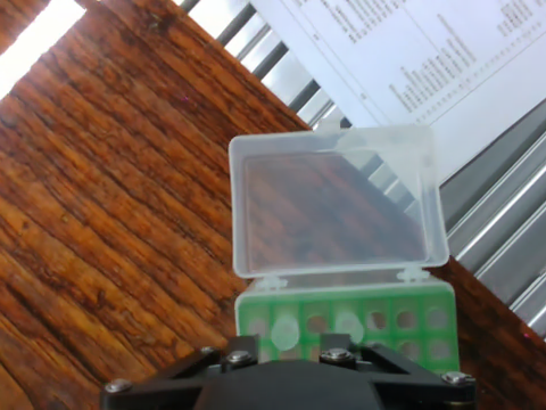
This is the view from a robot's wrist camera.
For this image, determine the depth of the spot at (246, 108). 0.422 meters.
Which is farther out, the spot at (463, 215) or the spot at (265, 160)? The spot at (463, 215).
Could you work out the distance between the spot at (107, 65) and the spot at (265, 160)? 0.189 meters.
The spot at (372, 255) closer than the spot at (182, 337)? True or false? True.
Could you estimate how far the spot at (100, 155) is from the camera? 0.431 meters.
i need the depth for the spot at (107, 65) 0.428 meters.
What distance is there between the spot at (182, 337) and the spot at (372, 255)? 0.196 meters.
